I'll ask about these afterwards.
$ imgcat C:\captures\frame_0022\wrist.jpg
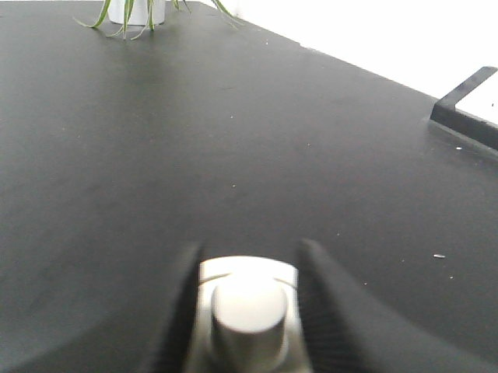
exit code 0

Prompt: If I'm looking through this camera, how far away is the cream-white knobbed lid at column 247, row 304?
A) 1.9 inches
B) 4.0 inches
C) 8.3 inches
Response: B

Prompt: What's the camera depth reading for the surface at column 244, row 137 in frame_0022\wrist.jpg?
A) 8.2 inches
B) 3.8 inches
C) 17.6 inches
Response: C

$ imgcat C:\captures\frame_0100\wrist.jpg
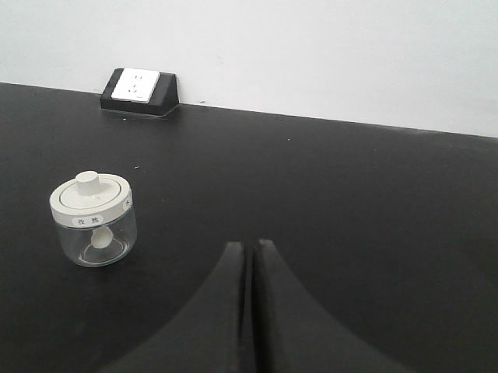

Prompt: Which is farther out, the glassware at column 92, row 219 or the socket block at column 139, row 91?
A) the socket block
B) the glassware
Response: A

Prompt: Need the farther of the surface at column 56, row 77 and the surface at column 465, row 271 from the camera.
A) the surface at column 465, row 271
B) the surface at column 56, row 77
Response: B

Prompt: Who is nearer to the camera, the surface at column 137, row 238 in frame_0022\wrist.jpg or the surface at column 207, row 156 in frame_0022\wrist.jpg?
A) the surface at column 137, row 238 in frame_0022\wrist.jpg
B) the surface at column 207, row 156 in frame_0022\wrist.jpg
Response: A

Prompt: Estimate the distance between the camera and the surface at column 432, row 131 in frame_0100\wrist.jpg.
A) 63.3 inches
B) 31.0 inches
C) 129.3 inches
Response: B

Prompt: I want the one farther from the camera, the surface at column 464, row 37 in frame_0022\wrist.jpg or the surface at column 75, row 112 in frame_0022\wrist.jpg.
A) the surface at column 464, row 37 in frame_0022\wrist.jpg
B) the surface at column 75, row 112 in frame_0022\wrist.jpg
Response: A

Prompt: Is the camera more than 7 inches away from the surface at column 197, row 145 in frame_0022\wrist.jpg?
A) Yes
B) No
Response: A

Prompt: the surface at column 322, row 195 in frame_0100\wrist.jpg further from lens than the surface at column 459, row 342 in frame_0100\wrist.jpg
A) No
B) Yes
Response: B

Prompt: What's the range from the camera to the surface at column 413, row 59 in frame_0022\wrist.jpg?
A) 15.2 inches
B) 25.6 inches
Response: B

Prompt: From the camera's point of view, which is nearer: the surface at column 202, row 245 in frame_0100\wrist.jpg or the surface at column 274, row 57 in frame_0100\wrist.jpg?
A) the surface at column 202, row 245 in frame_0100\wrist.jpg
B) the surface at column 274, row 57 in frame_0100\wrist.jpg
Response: A

